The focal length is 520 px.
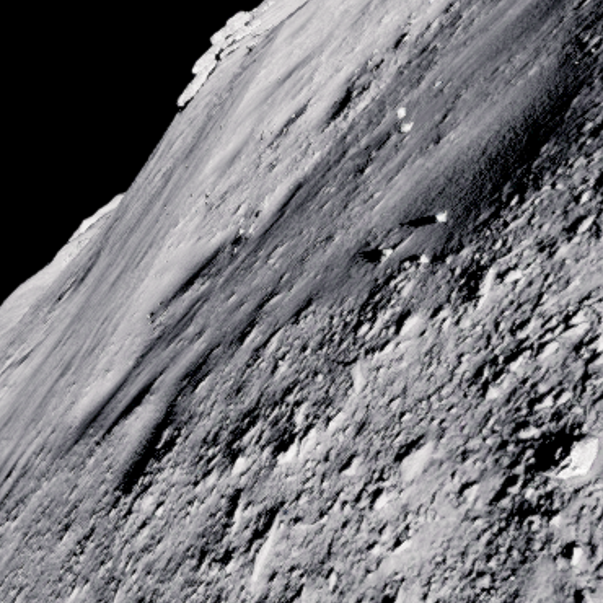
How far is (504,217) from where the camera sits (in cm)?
159

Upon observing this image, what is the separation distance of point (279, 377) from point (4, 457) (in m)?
7.94

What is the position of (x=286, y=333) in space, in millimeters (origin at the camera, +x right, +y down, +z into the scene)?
(-81, 142, 2276)

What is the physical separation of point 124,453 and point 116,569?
0.97 meters

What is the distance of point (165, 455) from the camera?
250 cm

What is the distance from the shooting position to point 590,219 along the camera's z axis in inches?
52.1

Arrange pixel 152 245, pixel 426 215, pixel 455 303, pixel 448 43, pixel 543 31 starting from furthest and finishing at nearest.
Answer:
pixel 152 245, pixel 448 43, pixel 543 31, pixel 426 215, pixel 455 303

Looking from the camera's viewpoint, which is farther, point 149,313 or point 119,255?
point 119,255

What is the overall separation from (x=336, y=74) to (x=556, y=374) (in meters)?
5.87

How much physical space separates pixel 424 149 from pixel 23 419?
28.7ft

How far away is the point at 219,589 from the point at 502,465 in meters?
0.95

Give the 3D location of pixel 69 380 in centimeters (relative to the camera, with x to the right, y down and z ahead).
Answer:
(-326, 111, 687)

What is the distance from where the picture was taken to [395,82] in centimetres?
481

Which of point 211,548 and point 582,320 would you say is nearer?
point 582,320

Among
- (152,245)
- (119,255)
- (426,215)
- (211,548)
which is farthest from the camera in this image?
(119,255)

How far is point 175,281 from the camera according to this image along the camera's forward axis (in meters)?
5.66

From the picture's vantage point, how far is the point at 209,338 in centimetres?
332

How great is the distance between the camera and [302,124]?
5999 mm

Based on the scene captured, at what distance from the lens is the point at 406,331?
160 centimetres

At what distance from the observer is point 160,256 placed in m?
6.69

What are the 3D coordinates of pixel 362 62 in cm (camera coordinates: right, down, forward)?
(61, -257, 588)

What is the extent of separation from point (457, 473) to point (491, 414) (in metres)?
0.15

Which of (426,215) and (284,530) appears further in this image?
(426,215)
